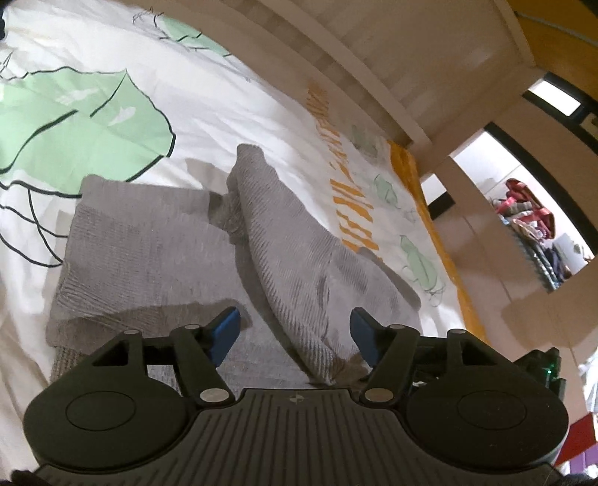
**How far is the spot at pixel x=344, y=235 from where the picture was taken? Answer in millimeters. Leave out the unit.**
409

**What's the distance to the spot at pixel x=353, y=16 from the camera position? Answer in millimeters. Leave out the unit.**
701

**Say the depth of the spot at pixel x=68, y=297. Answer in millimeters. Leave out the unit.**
103

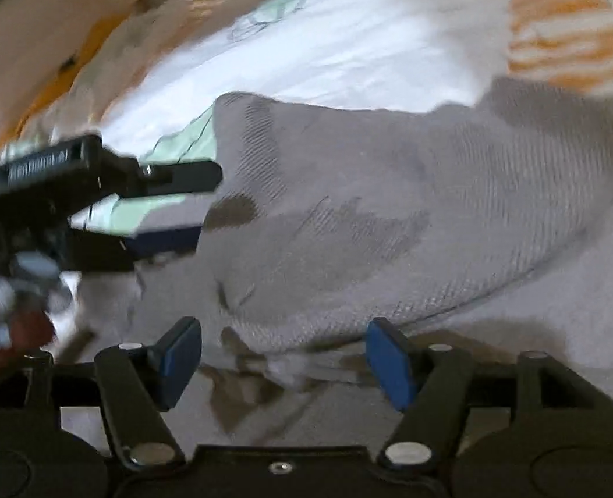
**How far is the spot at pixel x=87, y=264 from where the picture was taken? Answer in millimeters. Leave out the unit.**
243

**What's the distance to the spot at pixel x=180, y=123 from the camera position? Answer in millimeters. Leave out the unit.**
570

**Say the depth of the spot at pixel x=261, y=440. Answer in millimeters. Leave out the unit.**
172

